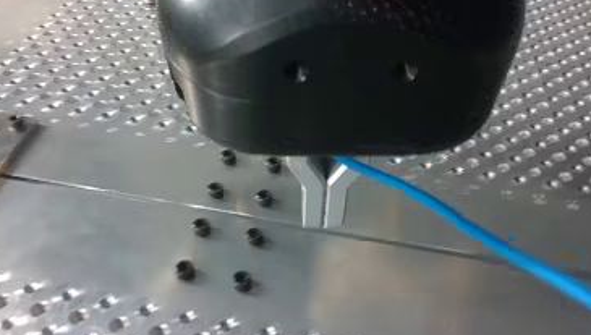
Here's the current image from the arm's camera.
1. The central plate at pixel (392, 280) closer than 40 centimeters to the lens?
Yes
2. The spot at (245, 330) closer than 10 centimeters to the lens?
No
3. The spot at (2, 88) closer than 60 centimeters to the lens?
Yes
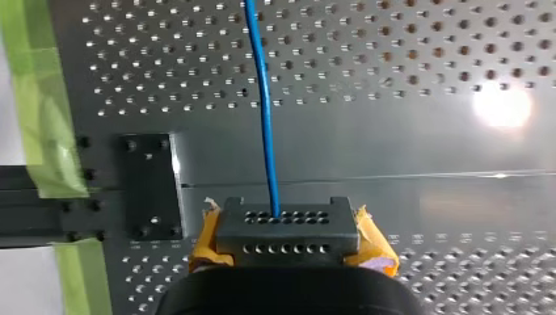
4. The spot at (39, 285) closer than 91 centimeters to the lens?
Yes
5. The spot at (369, 19) closer than 50 centimeters to the lens?
Yes
6. The spot at (370, 138) closer than 20 centimeters to the lens?
No
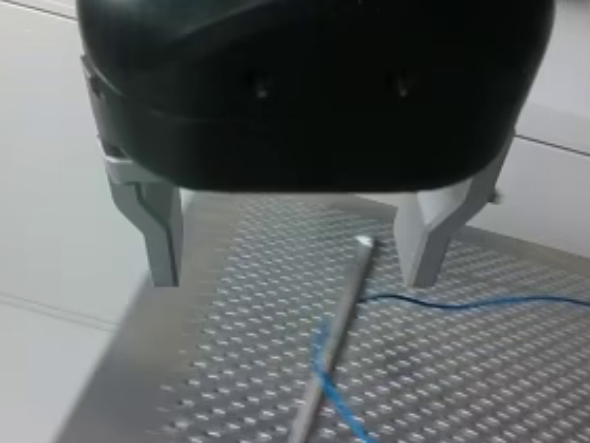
7. The spot at (34, 127) closer than 180 centimeters to the lens?
Yes
8. The upright post at pixel (329, 357) closer than 70 centimeters to the lens?
Yes
9. The spot at (264, 294) closer than 100 centimeters to the lens?
Yes
